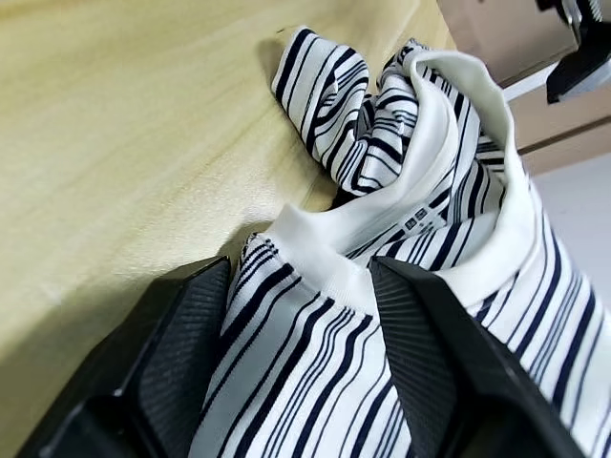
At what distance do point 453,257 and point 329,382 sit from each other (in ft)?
0.264

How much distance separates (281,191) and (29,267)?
89mm

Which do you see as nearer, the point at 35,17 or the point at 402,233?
the point at 35,17

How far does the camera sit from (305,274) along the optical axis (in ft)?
0.365

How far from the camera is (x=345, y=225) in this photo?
0.126 meters

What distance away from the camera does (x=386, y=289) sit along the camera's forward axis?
0.278 ft

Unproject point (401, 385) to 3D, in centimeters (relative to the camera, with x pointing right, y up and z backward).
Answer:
(2.6, -3.8, -7.9)

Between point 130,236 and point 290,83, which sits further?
point 290,83

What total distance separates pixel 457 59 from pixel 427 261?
11.0 cm

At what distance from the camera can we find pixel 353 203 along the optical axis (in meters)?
0.128

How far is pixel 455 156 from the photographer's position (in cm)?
14.4

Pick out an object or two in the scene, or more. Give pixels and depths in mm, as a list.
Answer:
- collar (381, 229): 135 mm

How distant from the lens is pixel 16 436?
0.206 ft

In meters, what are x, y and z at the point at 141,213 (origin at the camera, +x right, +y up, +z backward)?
(-0.051, 0.010, -0.092)

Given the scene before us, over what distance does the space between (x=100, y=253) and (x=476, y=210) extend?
0.156 m

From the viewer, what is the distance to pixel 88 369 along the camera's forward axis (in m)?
0.057

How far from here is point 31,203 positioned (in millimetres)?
75
